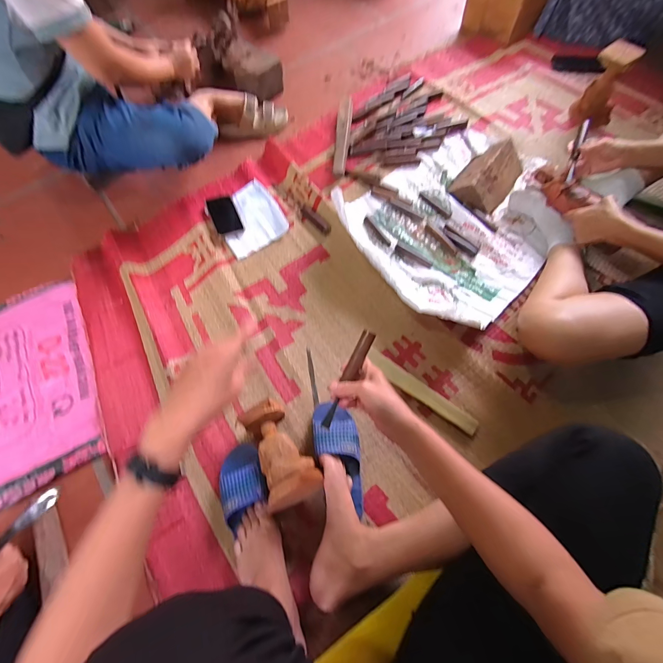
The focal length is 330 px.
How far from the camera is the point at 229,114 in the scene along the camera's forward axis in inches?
39.11

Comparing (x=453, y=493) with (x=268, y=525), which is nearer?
(x=453, y=493)

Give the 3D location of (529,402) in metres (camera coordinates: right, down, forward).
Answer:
(0.408, 0.147, 0.671)

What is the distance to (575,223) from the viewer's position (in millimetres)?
733

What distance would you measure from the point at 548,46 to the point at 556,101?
12.17 inches

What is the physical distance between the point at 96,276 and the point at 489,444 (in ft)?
3.227

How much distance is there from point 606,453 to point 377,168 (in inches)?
33.49

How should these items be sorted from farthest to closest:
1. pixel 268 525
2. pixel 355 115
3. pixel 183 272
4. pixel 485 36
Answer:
1. pixel 485 36
2. pixel 355 115
3. pixel 183 272
4. pixel 268 525

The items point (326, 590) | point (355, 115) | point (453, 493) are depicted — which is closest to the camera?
point (453, 493)

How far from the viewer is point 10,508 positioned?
61.4 cm

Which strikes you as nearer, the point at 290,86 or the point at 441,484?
the point at 441,484

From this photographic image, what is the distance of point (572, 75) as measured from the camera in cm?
107.3

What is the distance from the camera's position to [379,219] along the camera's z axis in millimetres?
874

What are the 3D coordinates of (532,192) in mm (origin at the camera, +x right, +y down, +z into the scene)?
(502, -347, 814)

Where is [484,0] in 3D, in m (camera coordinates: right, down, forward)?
(0.531, -1.148, 1.129)

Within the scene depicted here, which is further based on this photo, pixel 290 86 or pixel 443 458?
pixel 290 86

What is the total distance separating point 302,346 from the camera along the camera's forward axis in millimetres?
740

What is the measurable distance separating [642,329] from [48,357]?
45.51 inches

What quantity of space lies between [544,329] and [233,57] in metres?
1.226

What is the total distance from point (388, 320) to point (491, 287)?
0.255m

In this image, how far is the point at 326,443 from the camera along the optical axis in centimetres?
60.0

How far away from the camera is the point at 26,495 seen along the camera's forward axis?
0.615 meters

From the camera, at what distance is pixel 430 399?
2.162 ft
